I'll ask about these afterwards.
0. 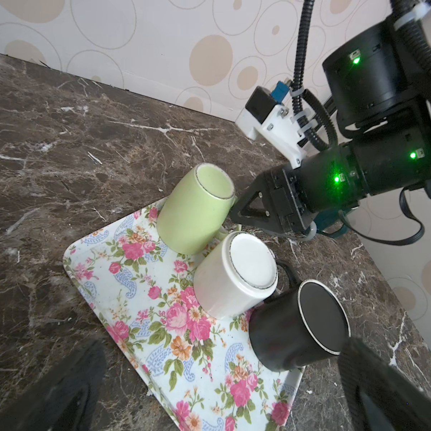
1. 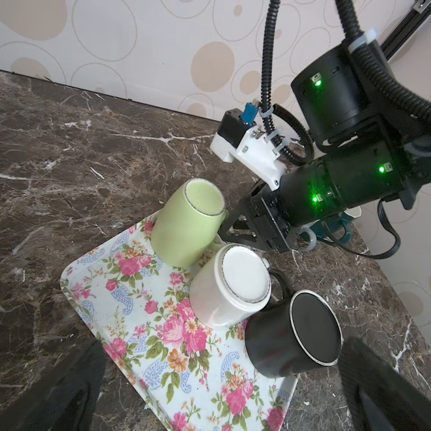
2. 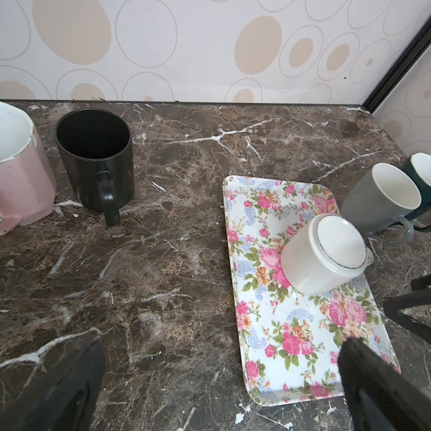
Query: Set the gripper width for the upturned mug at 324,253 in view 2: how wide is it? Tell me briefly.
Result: Somewhere near 10.8 cm.
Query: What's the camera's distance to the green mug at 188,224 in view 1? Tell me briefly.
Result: 29.2 cm from the camera.
